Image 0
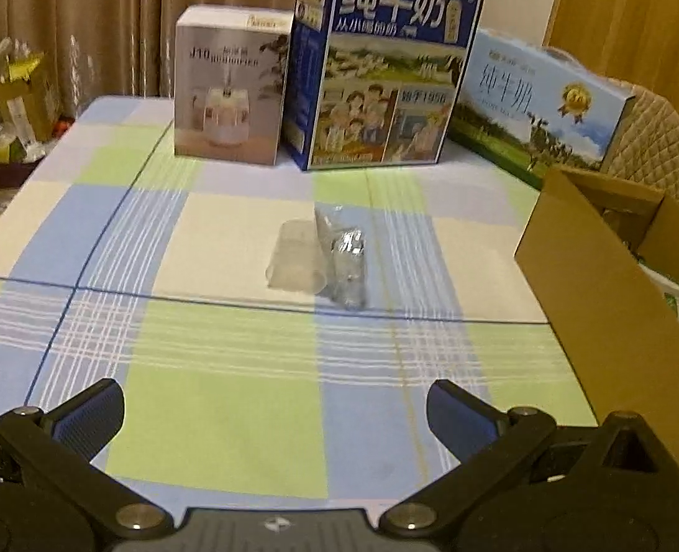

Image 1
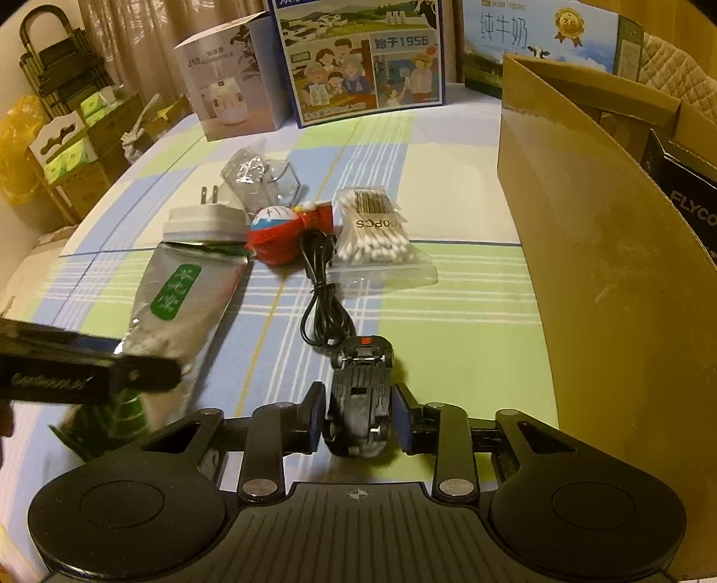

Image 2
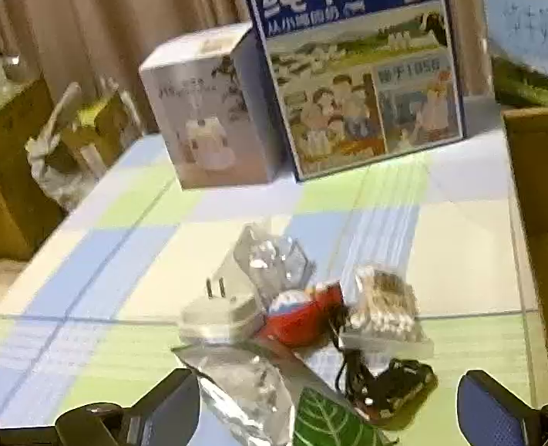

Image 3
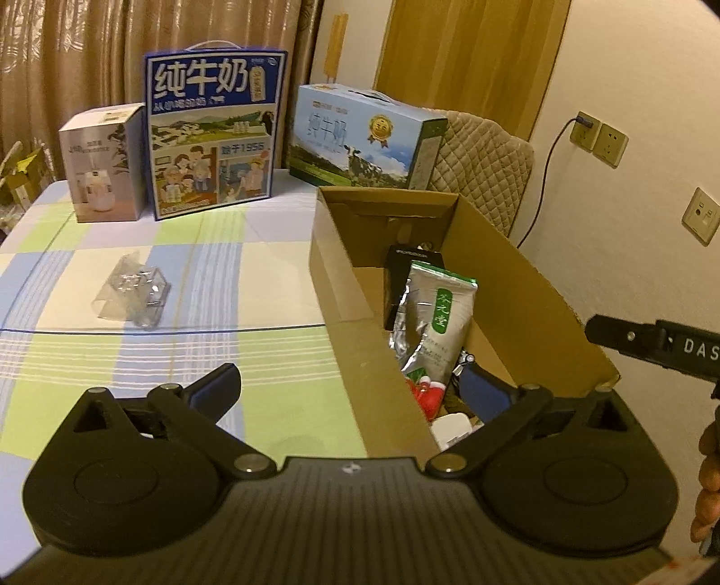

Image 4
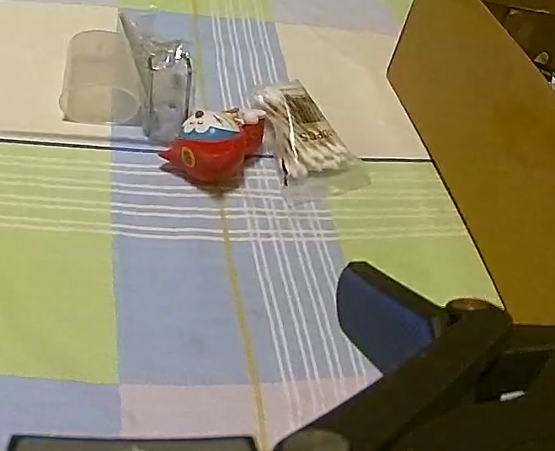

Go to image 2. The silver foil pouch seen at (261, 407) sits 16 inches from the camera.
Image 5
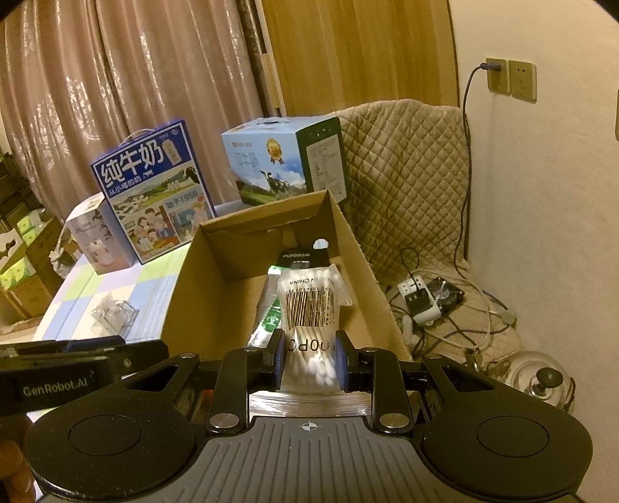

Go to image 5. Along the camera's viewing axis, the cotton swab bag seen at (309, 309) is 6 inches out.
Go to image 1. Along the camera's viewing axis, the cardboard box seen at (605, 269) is 4 inches out.
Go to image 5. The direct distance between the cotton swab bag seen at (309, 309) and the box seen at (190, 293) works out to 10 inches.
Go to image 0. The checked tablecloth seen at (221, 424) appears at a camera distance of 12 inches.
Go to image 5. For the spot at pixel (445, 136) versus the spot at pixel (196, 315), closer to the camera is the spot at pixel (196, 315).
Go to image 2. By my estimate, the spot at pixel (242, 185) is 30 inches from the camera.
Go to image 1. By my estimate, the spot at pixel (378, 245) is 9 inches from the camera.
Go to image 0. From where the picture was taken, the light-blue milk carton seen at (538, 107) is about 25 inches away.
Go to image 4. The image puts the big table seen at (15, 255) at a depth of 13 inches.
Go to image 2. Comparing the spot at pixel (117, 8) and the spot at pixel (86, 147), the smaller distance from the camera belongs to the spot at pixel (86, 147).
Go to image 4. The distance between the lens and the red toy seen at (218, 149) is 16 inches.
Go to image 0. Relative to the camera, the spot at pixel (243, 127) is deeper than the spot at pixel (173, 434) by 10 inches.
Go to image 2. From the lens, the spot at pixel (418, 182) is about 26 inches away.
